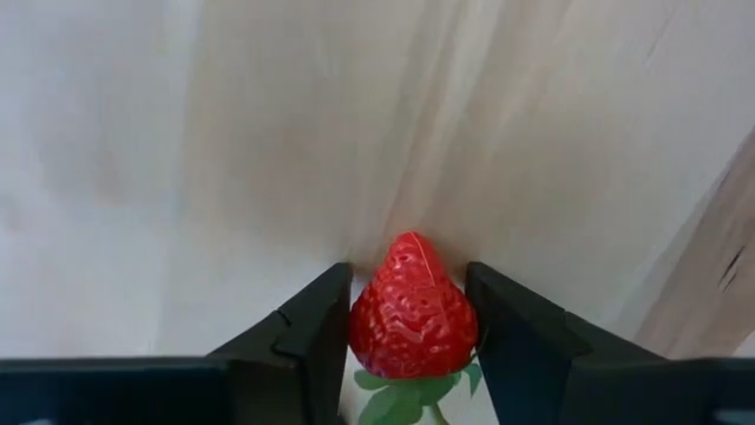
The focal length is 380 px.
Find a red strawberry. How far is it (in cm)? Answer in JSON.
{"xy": [413, 320], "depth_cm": 8.4}
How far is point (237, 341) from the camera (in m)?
0.062
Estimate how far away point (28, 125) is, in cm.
9.4
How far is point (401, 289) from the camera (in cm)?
8.7
